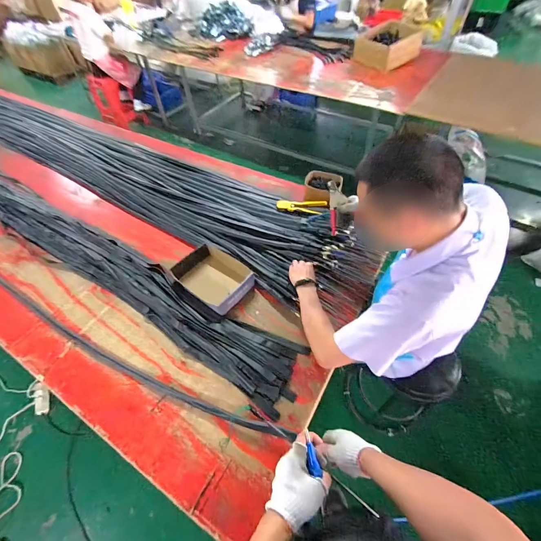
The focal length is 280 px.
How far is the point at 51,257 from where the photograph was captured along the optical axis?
3.685 ft

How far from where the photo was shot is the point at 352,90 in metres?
1.997

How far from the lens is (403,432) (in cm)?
131.7

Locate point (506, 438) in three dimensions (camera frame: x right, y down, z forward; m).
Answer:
(1.080, 0.770, 1.292)

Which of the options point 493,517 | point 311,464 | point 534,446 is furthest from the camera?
point 534,446

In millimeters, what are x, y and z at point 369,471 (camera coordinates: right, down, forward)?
(186, 378, 533)

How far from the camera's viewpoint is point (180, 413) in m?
0.773

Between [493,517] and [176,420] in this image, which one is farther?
[176,420]

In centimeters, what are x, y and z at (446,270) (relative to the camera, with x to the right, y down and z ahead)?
(34.7, 0.0, 55.6)

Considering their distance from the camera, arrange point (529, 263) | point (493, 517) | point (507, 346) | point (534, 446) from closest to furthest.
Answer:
point (493, 517)
point (534, 446)
point (507, 346)
point (529, 263)

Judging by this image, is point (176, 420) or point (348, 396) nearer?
point (176, 420)

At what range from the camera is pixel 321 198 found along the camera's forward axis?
3.803ft

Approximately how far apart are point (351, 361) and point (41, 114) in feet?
7.130

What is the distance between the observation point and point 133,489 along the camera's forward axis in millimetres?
1266

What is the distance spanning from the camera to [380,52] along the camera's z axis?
6.801 feet

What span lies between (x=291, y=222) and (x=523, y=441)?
4.605 ft

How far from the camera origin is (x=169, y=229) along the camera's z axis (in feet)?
4.141

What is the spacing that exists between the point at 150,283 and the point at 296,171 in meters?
1.999

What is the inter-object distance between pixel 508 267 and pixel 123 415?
2657 mm

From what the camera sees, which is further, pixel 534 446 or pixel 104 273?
pixel 534 446

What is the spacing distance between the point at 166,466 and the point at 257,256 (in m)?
0.685

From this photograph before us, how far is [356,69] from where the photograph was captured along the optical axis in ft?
7.206

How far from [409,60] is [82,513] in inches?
128.36
